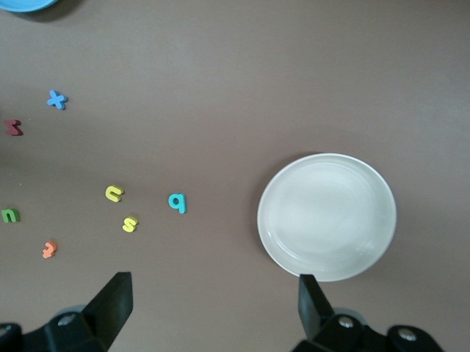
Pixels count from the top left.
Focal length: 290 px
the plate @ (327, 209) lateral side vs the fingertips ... right
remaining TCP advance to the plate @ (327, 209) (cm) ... 27
